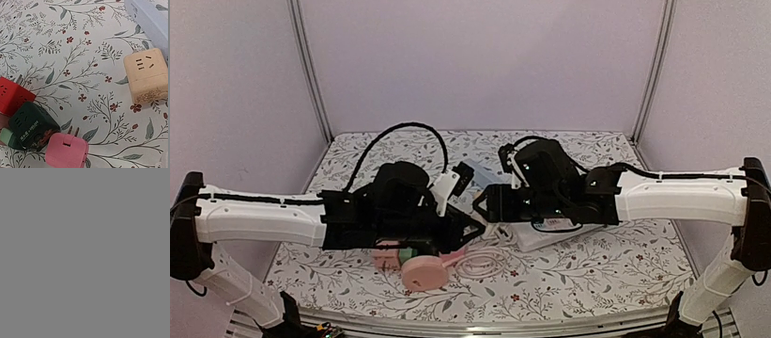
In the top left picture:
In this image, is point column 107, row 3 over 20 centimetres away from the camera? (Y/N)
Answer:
Y.
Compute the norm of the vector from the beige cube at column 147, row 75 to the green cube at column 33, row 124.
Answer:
17.3 centimetres.
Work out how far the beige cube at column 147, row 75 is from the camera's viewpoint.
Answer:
21.8 centimetres.
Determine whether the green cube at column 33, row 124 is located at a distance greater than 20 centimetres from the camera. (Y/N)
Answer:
Y.
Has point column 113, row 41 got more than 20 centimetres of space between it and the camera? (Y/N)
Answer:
Y.
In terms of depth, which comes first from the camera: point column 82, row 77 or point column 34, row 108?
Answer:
Point column 34, row 108.
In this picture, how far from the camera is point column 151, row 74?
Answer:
21.7 centimetres.
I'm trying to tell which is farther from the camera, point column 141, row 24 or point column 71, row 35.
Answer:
Point column 71, row 35.
